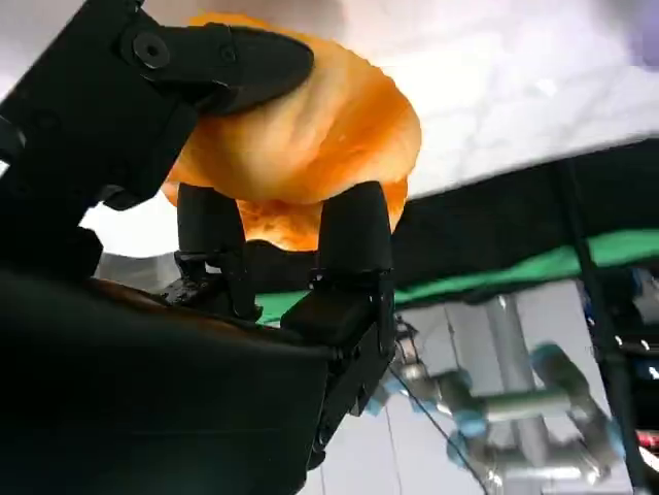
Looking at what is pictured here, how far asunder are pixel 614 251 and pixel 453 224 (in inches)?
12.64

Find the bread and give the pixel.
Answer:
(309, 133)

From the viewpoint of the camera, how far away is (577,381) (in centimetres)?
118.5

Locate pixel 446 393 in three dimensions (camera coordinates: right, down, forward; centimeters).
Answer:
(33.4, 40.8, 115.2)

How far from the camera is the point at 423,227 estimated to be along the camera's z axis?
839 millimetres

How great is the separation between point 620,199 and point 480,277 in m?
0.282

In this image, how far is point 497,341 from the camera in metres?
1.569

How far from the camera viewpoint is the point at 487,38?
8.44 inches

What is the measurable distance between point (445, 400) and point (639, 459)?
0.533 meters

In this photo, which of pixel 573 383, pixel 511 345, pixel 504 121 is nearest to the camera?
pixel 504 121

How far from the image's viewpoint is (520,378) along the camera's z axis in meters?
1.513

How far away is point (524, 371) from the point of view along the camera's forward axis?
1.517 meters

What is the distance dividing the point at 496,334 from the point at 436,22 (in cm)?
155.9

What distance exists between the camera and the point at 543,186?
0.775m

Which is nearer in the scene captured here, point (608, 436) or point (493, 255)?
point (493, 255)

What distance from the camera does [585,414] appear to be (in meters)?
1.251

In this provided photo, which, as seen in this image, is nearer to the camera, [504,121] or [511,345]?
[504,121]

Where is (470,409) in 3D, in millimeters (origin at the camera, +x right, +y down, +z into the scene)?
(377, 428, 1081)
